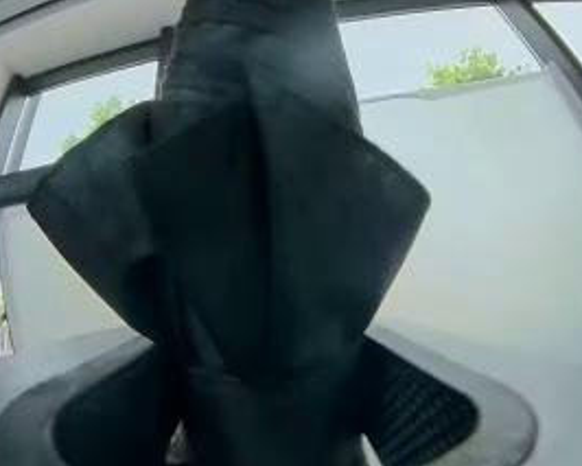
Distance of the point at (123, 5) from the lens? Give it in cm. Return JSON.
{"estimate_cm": 104.1}
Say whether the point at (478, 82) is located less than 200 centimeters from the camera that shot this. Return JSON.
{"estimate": true}
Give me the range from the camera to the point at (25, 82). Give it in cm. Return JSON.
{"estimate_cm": 127.0}
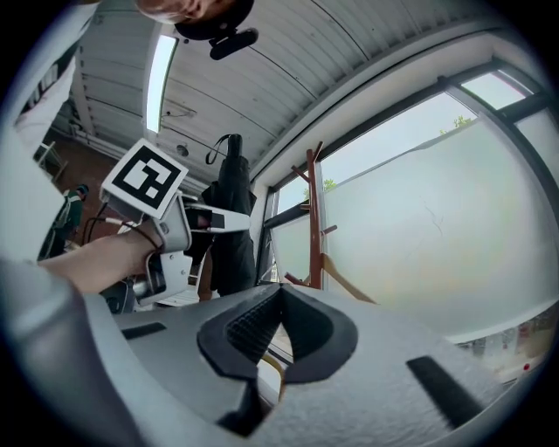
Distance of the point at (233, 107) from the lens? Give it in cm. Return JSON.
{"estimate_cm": 123.4}
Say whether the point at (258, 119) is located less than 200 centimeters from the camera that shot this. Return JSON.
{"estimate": true}
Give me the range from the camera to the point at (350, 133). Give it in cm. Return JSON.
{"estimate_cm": 112.8}
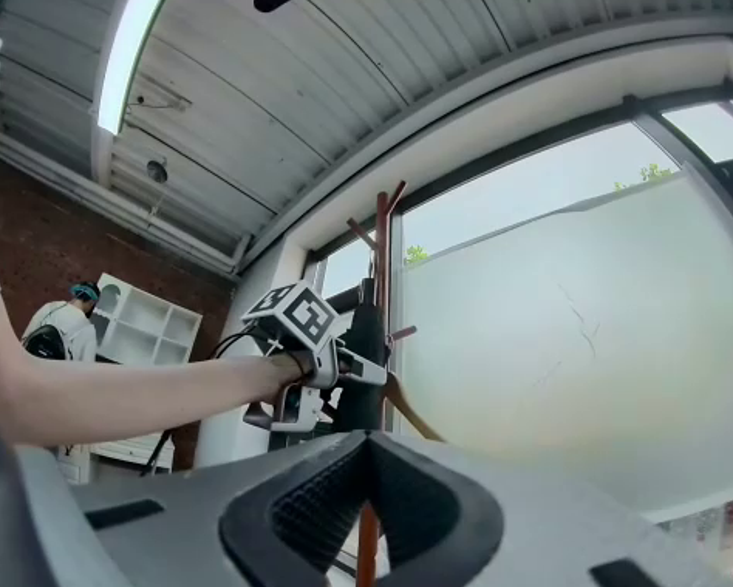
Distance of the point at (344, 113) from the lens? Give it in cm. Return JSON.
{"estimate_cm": 134.2}
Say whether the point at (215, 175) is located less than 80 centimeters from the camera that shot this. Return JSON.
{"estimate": false}
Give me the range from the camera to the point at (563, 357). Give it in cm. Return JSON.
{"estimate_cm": 64.1}
